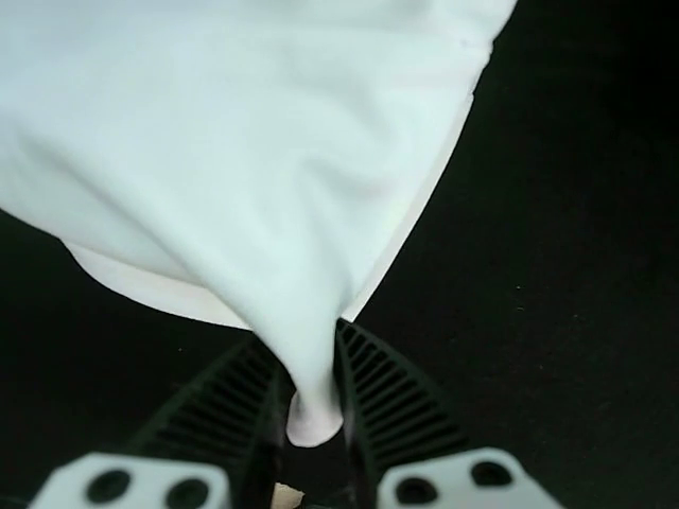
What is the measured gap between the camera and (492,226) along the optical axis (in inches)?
6.16

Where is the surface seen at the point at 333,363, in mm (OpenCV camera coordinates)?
(-5, 28, 123)

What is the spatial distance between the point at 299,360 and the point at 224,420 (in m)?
0.03

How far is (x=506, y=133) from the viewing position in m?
0.14

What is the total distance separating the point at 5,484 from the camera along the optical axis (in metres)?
0.25

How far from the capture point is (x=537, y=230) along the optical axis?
15.6 cm

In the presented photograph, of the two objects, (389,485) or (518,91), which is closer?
(389,485)

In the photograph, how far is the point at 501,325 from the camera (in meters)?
0.18

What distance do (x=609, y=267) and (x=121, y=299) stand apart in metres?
0.17

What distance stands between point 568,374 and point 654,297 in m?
0.04

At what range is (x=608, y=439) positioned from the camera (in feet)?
0.67

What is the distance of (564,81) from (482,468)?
10.6 centimetres

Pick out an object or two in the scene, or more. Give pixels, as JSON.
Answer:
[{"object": "white shirt", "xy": [245, 148]}]

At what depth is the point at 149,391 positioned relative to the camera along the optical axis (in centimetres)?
20.6

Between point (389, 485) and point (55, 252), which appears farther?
point (55, 252)

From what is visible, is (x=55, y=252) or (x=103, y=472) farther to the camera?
(x=55, y=252)

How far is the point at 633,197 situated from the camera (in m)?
0.15

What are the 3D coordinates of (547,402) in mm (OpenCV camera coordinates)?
(80, 60, 195)
